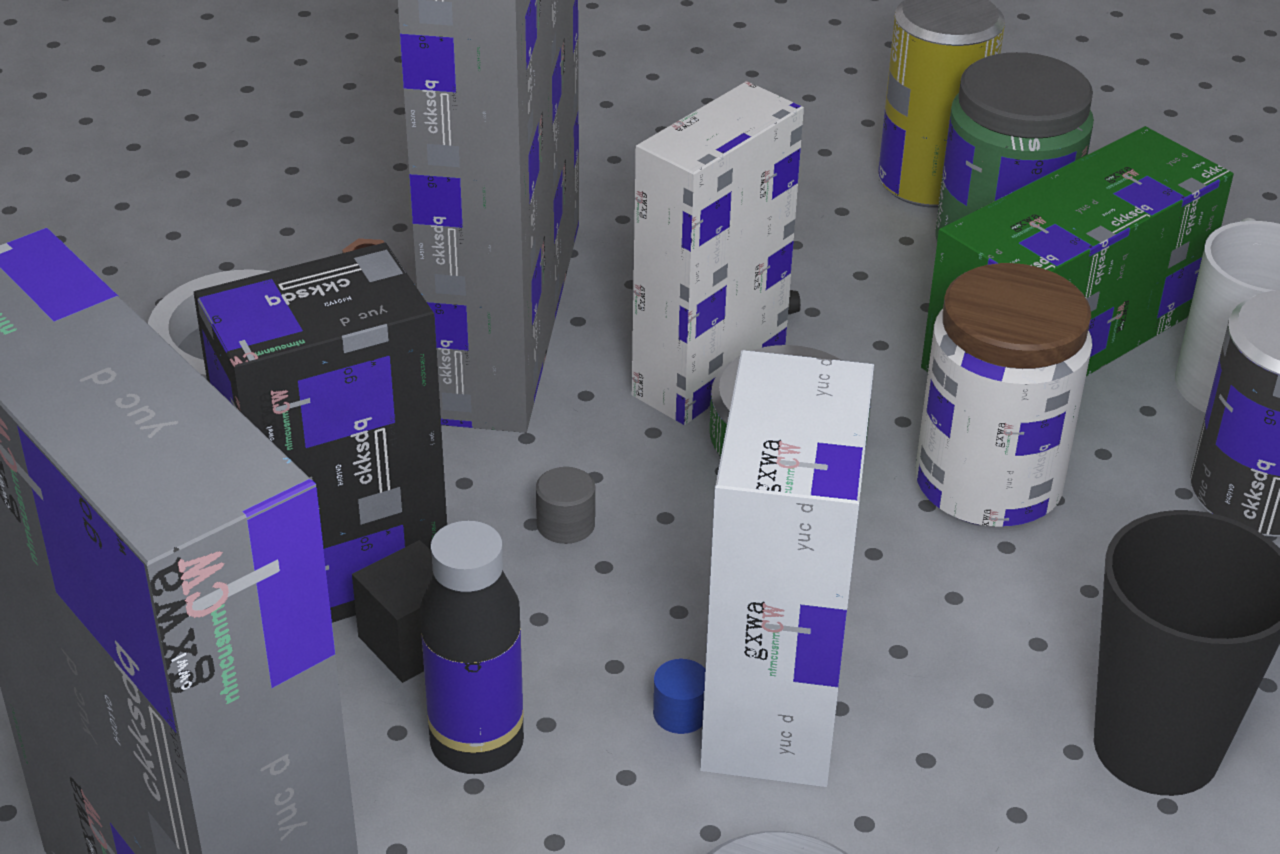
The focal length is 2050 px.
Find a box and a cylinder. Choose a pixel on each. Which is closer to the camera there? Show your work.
Box: pixel (339, 396), depth ≈ 91.7 cm
Cylinder: pixel (565, 505), depth ≈ 102.8 cm
Compare the depths: 91.7 < 102.8
Closer: box
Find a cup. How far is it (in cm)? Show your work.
Location: (1172, 675)
Edges: (1179, 794), (1198, 511)
Apparent size = √((1198 − 1179)² + (794 − 511)²) = 284 px
Physical size ≈ 12.9 cm
Depth = focal length × physical size / apparent size = 2050 × 12.9 / 284 = 93.1 cm
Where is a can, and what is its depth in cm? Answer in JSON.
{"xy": [929, 88], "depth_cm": 123.2}
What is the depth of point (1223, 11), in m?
1.492
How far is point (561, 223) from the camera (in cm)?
118.1
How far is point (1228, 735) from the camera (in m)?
0.902
